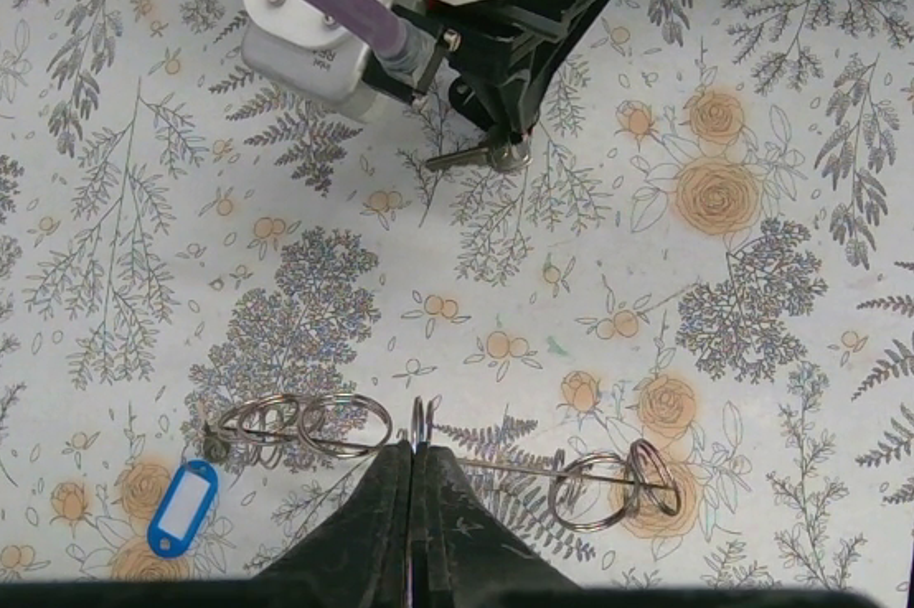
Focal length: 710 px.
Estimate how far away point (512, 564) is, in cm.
8.3
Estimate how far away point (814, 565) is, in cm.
30.9
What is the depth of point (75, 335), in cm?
35.8
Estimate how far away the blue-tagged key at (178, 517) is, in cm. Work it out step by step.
Physical size: about 4.8 cm
Endpoints: (160, 556), (206, 463)
Apparent size = sqrt((206 - 160)^2 + (556 - 463)^2) = 104 px
Distance = focal length * physical size / apparent size = 710 * 4.8 / 104 = 32.8 cm
